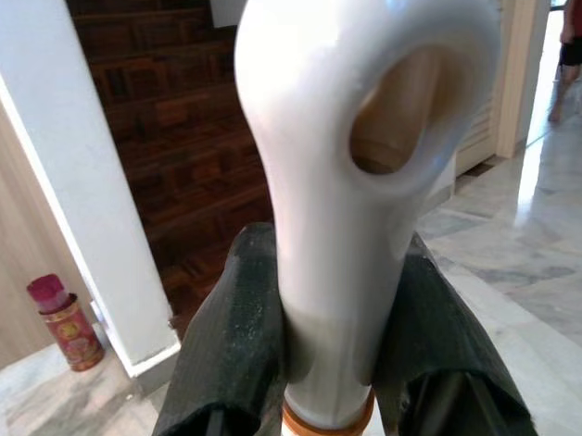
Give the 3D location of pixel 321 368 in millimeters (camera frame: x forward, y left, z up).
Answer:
(70, -6, -28)

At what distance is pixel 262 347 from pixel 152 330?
105.3 centimetres

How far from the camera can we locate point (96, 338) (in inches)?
46.49

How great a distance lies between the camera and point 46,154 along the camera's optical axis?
0.77m

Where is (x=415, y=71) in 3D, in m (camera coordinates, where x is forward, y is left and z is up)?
(0.056, -0.019, 0.022)

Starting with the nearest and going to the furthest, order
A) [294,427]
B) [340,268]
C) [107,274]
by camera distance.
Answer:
1. [340,268]
2. [294,427]
3. [107,274]

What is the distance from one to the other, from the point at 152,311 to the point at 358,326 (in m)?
1.02

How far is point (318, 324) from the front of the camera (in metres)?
0.06

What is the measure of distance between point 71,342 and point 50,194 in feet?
1.71

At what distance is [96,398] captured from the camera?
1.06 metres

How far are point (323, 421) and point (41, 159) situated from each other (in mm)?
869

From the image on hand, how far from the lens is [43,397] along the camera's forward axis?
3.590 ft

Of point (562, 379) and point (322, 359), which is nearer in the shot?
point (322, 359)

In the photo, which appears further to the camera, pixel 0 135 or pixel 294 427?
pixel 0 135

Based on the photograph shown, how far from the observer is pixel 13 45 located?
2.254ft

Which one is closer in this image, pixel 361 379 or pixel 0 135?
pixel 361 379

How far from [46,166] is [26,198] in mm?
418

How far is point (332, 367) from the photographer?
0.07m

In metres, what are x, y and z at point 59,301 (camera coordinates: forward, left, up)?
(1.070, 0.649, -0.235)

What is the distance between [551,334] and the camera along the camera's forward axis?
1030 millimetres

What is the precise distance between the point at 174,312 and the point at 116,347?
0.716 ft

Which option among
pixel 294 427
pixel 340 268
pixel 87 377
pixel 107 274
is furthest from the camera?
pixel 87 377

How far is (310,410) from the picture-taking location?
0.08 meters
